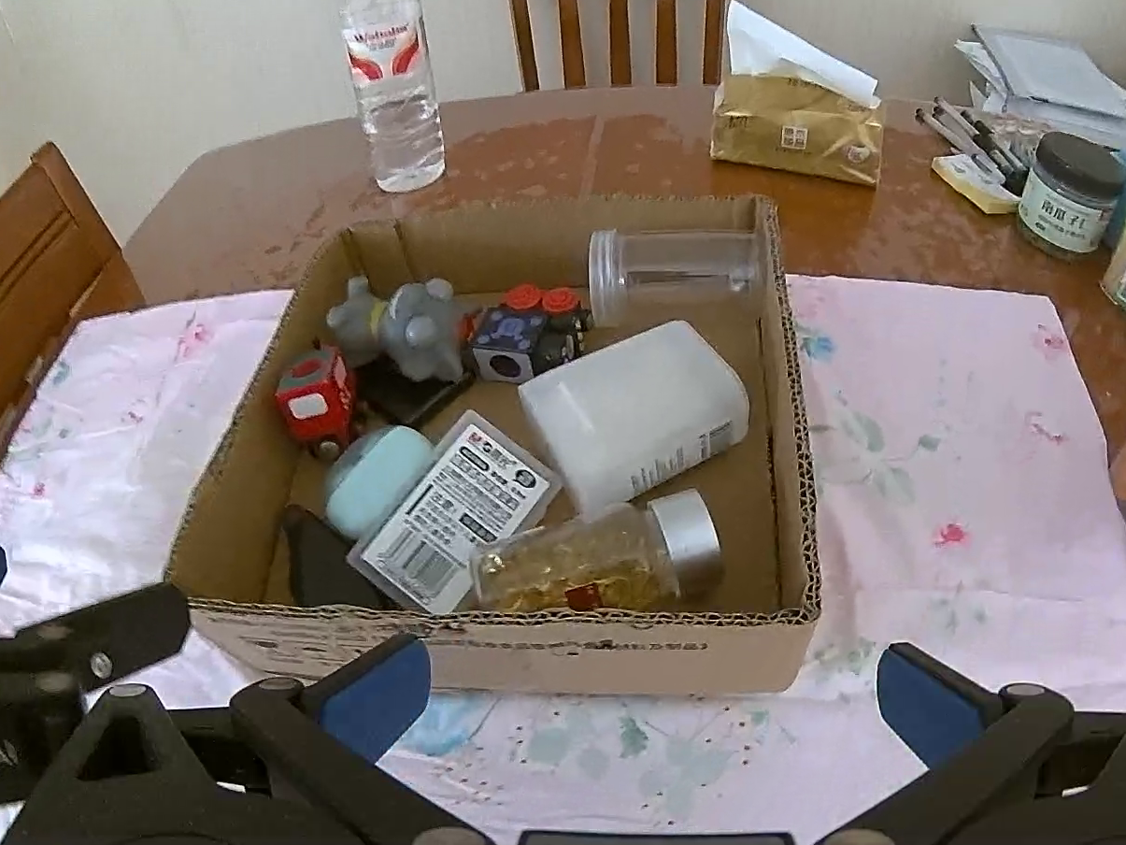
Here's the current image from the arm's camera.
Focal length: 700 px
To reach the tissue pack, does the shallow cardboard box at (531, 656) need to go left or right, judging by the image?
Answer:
right
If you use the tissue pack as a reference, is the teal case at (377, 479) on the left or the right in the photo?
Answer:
left
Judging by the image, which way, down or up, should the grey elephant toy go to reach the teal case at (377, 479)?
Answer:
down
